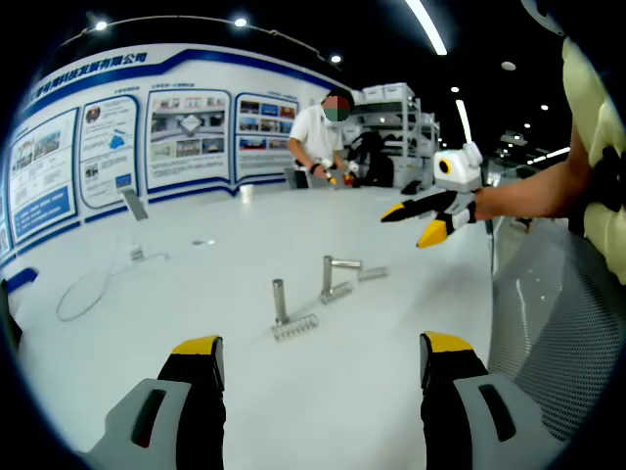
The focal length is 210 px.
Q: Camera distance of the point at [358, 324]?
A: 0.229 meters
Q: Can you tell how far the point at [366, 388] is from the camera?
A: 0.147 meters
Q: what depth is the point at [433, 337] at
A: 0.090 meters
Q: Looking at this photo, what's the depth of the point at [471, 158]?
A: 0.231 meters
